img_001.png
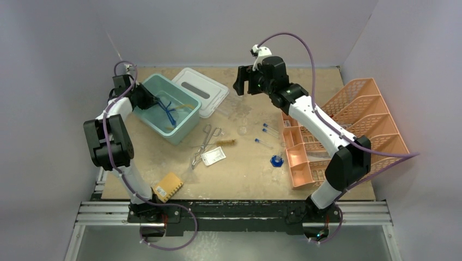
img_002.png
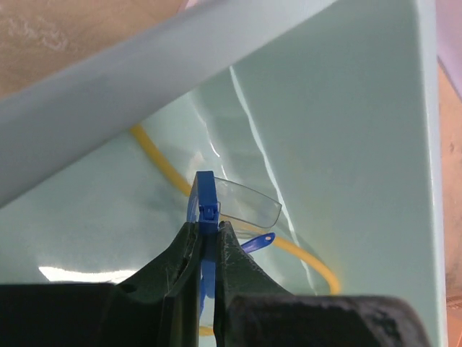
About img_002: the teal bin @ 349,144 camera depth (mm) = 155
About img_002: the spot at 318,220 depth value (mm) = 214
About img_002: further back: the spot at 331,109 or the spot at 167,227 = spot at 167,227
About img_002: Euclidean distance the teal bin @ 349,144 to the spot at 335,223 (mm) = 67
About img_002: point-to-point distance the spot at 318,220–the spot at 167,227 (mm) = 107
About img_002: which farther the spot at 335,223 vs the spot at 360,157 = spot at 335,223
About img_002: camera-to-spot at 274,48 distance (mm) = 151
